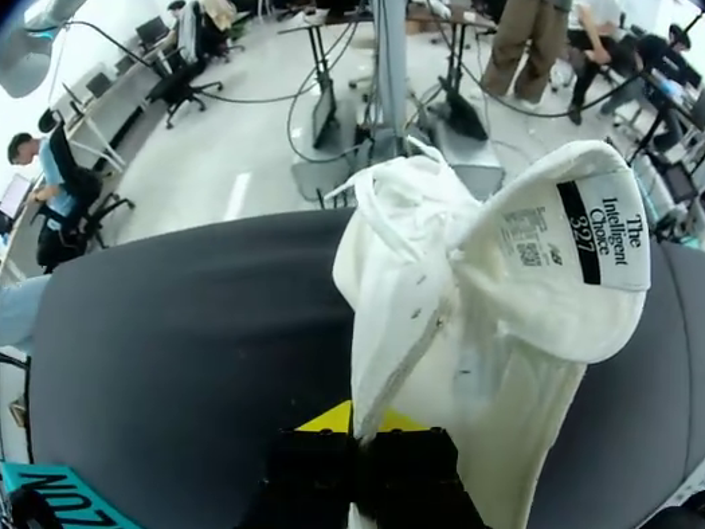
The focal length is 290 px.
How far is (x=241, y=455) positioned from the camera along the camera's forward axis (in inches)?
7.72

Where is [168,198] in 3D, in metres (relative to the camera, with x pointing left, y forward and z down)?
(1.206, 1.549, -0.467)

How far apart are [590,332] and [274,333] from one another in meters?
0.239

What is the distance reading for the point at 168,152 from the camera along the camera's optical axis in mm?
1846

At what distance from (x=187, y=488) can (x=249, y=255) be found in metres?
0.259

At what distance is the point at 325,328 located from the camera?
24.2 centimetres

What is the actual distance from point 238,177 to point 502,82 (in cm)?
181.9

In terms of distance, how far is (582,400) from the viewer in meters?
0.174

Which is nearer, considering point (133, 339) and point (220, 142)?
point (133, 339)

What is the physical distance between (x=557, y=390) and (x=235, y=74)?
3.425m

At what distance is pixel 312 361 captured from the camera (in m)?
0.230

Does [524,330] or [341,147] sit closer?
[524,330]

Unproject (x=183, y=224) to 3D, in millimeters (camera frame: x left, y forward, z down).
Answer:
(958, 1398, -247)

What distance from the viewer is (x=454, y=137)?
0.940m

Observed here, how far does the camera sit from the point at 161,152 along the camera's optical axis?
188.2 cm

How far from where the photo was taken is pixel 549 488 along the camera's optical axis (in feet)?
0.468

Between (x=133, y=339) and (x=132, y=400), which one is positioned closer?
(x=132, y=400)
